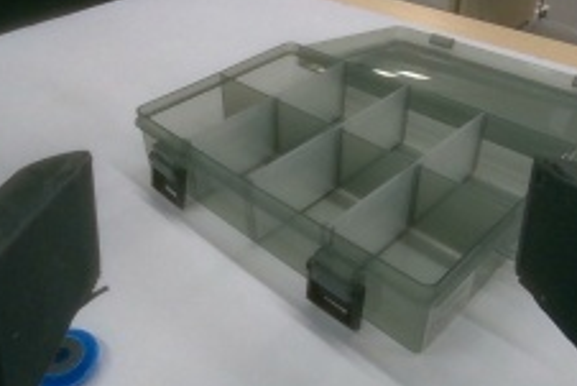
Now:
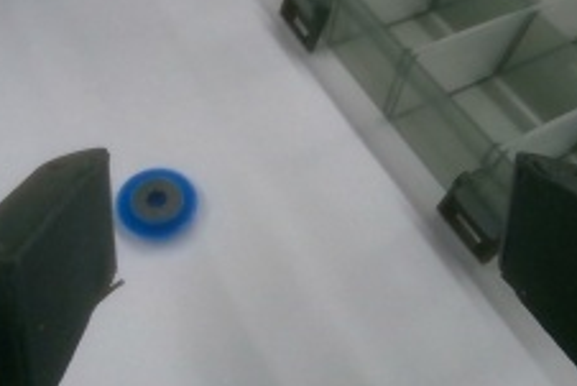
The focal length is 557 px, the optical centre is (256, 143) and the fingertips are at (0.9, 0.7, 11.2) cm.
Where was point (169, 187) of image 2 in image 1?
[71, 343]
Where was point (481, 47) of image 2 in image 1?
[310, 165]
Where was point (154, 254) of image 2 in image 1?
out of view
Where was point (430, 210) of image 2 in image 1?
[303, 302]
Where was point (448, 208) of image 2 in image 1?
[315, 294]
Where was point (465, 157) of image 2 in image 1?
[311, 246]
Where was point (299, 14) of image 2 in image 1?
[166, 181]
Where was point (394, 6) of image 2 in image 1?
[243, 157]
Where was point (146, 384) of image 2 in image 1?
out of view
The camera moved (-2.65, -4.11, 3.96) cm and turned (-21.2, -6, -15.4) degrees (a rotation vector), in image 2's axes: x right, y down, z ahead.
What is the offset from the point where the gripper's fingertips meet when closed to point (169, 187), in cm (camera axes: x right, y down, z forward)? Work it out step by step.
Match in image 1: (71, 343)
Lens distortion: small
Corrected for the turn = (71, 343) rotated by (21.2, 6, 15.4) degrees = (124, 85)
Disparity in y = 85 - 187 = -102 px
Pixels from centre = 85 - 143 = -58 px
Depth = (focal length · move down - pixels from centre · move ahead) / disparity = (557 · (-4.11) - (-58) · 3.96) / (-102) = (-2289.27 - (-229.68)) / (-102) = -2059.59 / (-102) = 20.2 cm
Right of the camera = (x - centre x) · depth / focal length = (169 - 256) · 20.2 / 557 = -3.2 cm
Down from the camera = (y - centre y) · depth / focal length = (187 - 143) · 20.2 / 557 = 1.6 cm
Offset = (right, down, depth) - fingertips = (-3.2, 1.6, 20.2) - (0.9, 0.7, 11.2) = (-4.1, 0.9, 9.0) cm
Would closing now pinch that exact spot? no
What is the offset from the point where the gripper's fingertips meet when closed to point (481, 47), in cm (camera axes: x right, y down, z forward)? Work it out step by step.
Match in image 1: (310, 165)
Lens distortion: small
Corrected for the turn = (310, 165) rotated by (21.2, 6, 15.4) degrees = (395, -24)
Disparity in x = 395 - 481 = -86 px
Pixels from centre = 395 - 256 = 139 px
Depth = (focal length · move right - pixels from centre · move ahead) / disparity = (557 · (-2.65) - 139 · 3.96) / (-86) = (-1476.05 - 550.44) / (-86) = -2026.49 / (-86) = 23.6 cm
Right of the camera = (x - centre x) · depth / focal length = (481 - 256) · 23.6 / 557 = 9.5 cm
Down from the camera = (y - centre y) · depth / focal length = (47 - 143) · 23.6 / 557 = -4.1 cm
Offset = (right, down, depth) - fingertips = (9.5, -4.1, 23.6) - (0.9, 0.7, 11.2) = (8.6, -4.8, 12.4) cm
Would closing now pinch that exact spot? no
